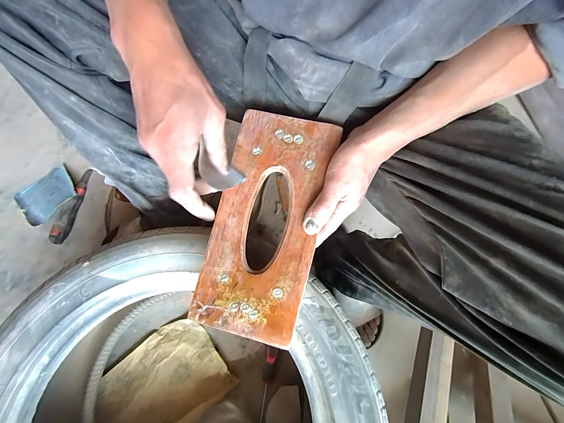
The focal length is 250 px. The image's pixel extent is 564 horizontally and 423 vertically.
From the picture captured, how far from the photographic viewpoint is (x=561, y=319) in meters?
0.16

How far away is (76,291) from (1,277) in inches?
15.61

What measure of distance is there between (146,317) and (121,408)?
0.548 feet

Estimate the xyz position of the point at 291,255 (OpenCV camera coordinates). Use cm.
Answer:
(1.0, 5.0, 28.6)

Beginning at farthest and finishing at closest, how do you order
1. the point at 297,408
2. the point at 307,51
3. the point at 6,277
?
the point at 6,277
the point at 297,408
the point at 307,51

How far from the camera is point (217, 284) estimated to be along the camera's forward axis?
287 millimetres

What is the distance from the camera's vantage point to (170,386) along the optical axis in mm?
521

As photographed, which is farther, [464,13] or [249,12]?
[249,12]

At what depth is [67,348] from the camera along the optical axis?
0.38 m

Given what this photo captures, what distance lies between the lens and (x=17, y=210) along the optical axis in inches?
24.33

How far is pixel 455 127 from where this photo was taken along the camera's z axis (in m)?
0.26

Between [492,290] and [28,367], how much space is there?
563 millimetres

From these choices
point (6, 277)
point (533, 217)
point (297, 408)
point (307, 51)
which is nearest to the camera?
point (533, 217)

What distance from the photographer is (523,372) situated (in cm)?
19.3

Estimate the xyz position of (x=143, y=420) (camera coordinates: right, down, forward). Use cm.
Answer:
(-27.2, 41.2, 49.6)

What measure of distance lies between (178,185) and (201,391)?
0.50m

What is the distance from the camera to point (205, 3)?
326mm

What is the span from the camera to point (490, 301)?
197 mm

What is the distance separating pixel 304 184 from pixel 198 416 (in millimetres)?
507

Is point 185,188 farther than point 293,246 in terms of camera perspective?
No

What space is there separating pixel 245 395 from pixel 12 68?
2.179ft

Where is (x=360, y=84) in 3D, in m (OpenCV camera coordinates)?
(0.087, -0.141, 0.280)

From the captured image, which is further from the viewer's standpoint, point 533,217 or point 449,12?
point 449,12
